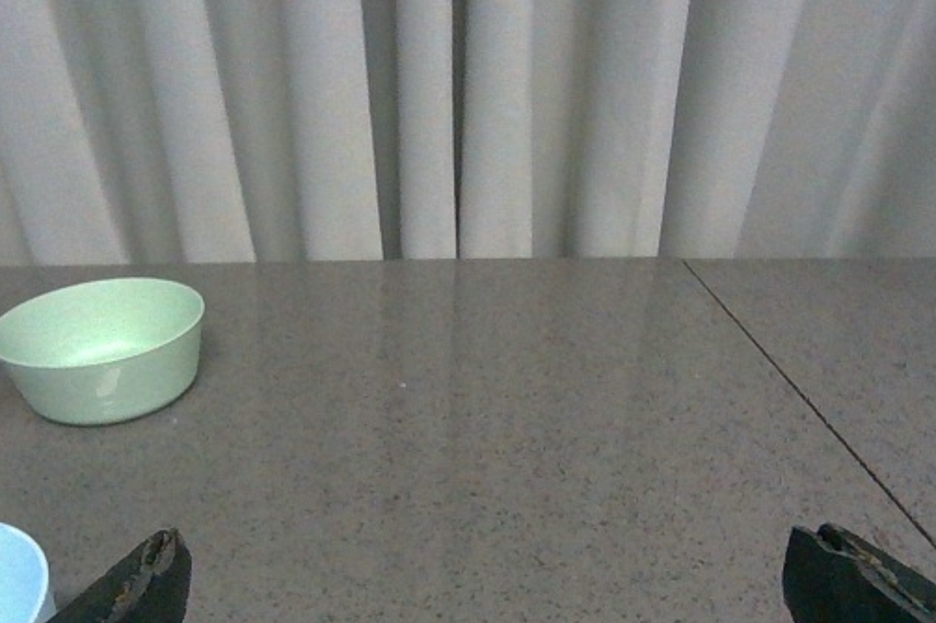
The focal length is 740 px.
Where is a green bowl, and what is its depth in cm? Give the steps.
Location: (118, 369)
Opposite edges: (9, 371), (200, 332)
Size in pixels = sqrt((200 - 9)^2 + (371 - 332)^2) = 195 px
Physical size: about 10.1 cm
Depth = focal length * physical size / size in pixels = 740 * 10.1 / 195 = 38.3 cm
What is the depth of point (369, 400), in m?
0.43
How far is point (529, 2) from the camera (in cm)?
53.7
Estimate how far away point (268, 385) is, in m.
0.45
